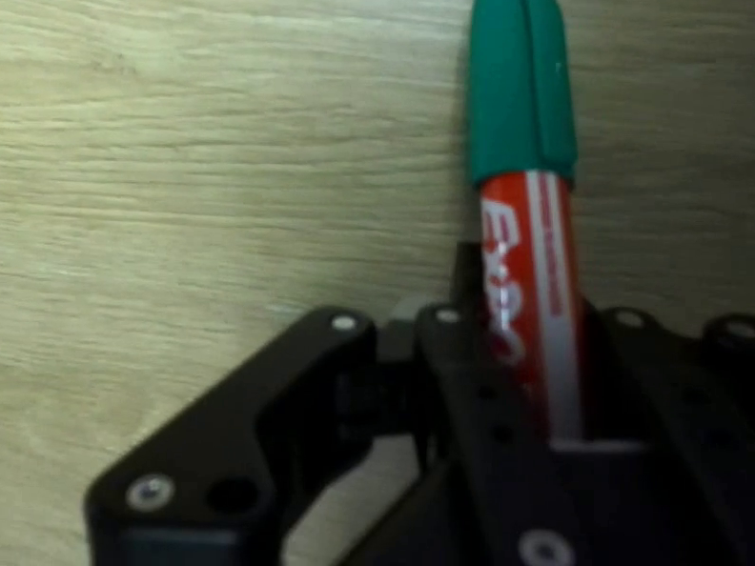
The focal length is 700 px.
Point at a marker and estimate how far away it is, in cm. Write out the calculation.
Pixel: (521, 114)
Edge pixels: (481, 205), (569, 202)
Span in pixels = √((569 − 481)² + (205 − 202)²) = 88 px
Actual span ≈ 1.8 cm
Depth = focal length × actual span ÷ span in pixels = 700 × 1.8 ÷ 88 = 14.3 cm
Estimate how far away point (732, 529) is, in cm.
7.4
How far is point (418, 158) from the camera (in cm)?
20.4
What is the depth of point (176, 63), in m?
0.205
